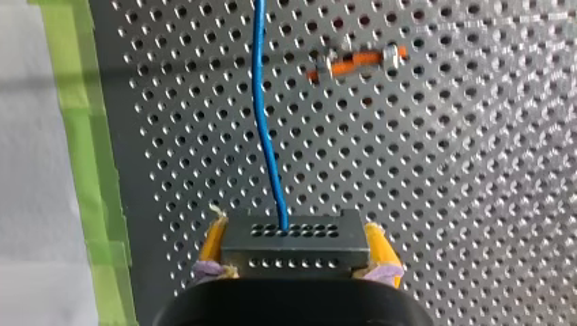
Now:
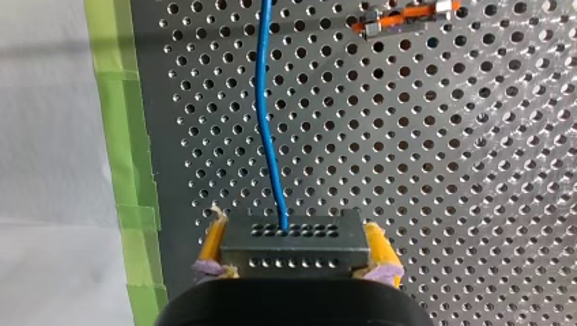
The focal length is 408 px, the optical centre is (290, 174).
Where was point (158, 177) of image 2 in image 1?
[127, 211]
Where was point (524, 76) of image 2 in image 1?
[481, 103]
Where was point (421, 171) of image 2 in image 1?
[388, 197]
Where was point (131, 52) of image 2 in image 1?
[96, 87]
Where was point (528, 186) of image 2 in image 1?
[491, 208]
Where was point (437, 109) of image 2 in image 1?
[400, 137]
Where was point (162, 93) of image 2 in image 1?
[129, 127]
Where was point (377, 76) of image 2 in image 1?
[341, 107]
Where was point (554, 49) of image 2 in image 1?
[507, 78]
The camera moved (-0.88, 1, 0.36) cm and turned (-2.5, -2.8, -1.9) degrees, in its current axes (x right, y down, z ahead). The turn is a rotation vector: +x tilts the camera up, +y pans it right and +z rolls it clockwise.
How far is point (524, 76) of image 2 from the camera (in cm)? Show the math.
Match in image 1: (481, 103)
Lens distortion: small
With the camera's turn undone = (481, 103) rotated by (2.5, 2.8, 1.9) degrees = (510, 89)
Parallax in x = 510 - 524 = -14 px
Pixels from centre = 510 - 290 = 220 px
Depth = (focal length * move right - pixels from centre * move ahead) / parallax = (408 * (-0.88) - 220 * 0.36) / (-14) = (-359.04 - 79.2) / (-14) = -438.24 / (-14) = 31.3 cm
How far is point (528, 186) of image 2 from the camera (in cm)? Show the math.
Match in image 1: (491, 208)
Lens distortion: small
With the camera's turn undone = (491, 208) rotated by (2.5, 2.8, 1.9) degrees = (515, 198)
Parallax in x = 515 - 528 = -13 px
Pixels from centre = 515 - 290 = 225 px
Depth = (focal length * move right - pixels from centre * move ahead) / parallax = (408 * (-0.88) - 225 * 0.36) / (-13) = (-359.04 - 81) / (-13) = -440.04 / (-13) = 33.8 cm
